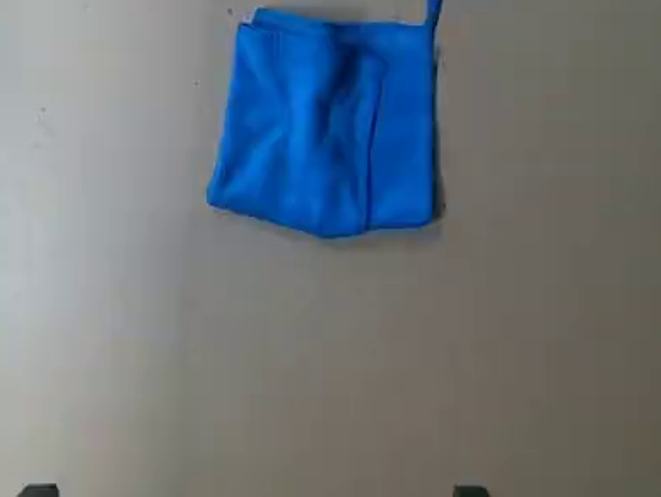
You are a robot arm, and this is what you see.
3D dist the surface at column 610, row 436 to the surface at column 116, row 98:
0.47 meters
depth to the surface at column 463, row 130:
0.50 meters
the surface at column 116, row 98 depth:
0.48 meters
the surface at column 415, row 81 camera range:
0.48 meters
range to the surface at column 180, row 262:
0.51 meters
